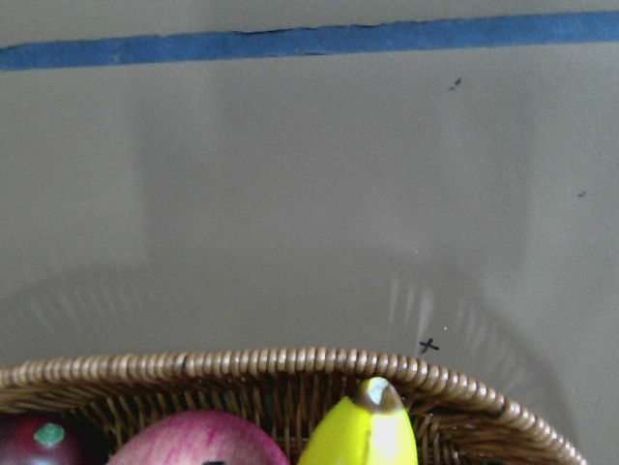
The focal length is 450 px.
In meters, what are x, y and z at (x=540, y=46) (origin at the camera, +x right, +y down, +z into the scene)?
(0.083, -0.066, 0.161)

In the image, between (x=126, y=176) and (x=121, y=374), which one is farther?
(x=126, y=176)

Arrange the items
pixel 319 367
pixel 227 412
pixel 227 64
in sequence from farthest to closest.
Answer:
pixel 227 412, pixel 227 64, pixel 319 367

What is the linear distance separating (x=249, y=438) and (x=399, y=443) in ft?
0.206

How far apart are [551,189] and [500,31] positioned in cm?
6.2

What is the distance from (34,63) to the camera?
0.580 ft

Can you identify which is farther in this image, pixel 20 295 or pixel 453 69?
pixel 20 295

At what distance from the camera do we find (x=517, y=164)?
0.171 meters

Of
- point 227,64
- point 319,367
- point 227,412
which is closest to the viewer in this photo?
point 319,367

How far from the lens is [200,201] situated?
0.185 meters

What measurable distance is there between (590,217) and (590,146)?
2.7 centimetres

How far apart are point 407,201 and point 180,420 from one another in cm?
12.3

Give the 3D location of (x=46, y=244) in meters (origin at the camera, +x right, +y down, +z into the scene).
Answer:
(-0.115, 0.006, 0.195)

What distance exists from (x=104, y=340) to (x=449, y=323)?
153 millimetres

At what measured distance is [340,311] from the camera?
191mm

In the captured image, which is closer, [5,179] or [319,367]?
[319,367]

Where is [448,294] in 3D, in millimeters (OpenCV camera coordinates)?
(57, 27, 186)

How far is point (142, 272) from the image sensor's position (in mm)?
195

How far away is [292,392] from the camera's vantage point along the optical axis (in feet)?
0.626

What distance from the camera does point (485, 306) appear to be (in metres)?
0.186

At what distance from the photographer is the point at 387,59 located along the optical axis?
16.6 centimetres

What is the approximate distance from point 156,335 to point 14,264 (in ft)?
0.232

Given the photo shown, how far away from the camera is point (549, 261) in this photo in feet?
0.588
